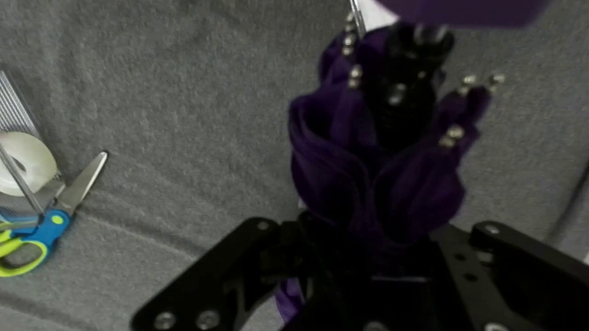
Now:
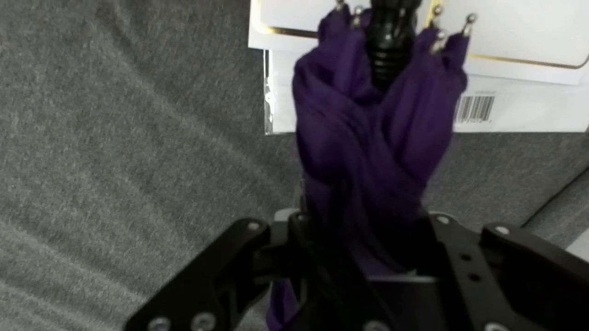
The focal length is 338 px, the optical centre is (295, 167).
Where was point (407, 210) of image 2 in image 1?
on the gripper
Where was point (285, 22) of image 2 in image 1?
out of view
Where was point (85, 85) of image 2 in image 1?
[216, 69]
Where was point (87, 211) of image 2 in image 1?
[242, 172]
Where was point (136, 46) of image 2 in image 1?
[243, 21]
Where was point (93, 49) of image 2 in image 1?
[214, 37]
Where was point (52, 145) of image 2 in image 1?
[205, 127]
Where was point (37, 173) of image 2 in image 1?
[200, 153]
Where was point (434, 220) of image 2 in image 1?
on the gripper
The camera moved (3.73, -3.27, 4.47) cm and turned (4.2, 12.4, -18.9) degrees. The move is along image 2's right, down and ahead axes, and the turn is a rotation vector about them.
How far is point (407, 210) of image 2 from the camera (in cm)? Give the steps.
Same point in image 1: it moves with the camera, so can't triangulate
Estimated depth ≈ 12.7 cm
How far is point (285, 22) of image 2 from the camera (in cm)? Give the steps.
Same point in image 1: out of view, so can't triangulate
Estimated depth ≈ 19.7 cm
